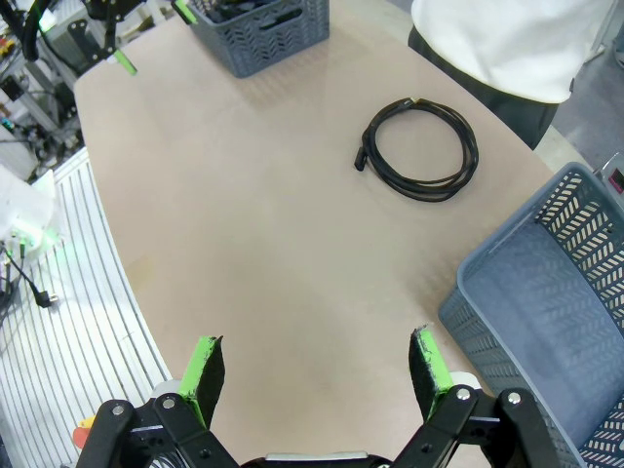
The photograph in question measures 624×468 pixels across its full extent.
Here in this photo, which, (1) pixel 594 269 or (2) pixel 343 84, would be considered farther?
(2) pixel 343 84

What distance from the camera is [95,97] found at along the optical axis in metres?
0.62

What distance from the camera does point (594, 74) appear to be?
3.857 ft

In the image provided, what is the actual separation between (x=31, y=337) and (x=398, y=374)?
2.426ft

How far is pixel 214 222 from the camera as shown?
465 mm

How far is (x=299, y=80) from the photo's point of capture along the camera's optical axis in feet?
1.81

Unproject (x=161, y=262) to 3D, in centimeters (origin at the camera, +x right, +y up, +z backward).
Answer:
(-20.7, -3.0, -45.2)

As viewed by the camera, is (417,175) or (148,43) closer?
(417,175)

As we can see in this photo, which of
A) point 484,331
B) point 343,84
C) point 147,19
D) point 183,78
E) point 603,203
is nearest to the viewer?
point 484,331

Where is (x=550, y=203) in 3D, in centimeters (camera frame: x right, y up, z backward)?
(29.6, 4.7, -36.8)

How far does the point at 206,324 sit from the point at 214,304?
1.06 inches

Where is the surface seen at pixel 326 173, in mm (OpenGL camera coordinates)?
(18, 92, -475)

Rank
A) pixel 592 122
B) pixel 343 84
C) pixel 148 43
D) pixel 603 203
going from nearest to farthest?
pixel 603 203 < pixel 343 84 < pixel 148 43 < pixel 592 122

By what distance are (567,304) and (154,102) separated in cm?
74.2

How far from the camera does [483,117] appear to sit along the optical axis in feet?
1.60

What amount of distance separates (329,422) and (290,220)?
0.25 m

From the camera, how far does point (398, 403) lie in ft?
1.16

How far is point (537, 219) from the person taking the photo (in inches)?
15.91

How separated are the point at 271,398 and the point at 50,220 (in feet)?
2.22

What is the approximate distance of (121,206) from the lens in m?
0.50

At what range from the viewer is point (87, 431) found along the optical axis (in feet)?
1.37

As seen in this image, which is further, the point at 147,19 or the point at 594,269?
the point at 147,19

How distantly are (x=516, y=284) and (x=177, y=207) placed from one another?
46.8cm
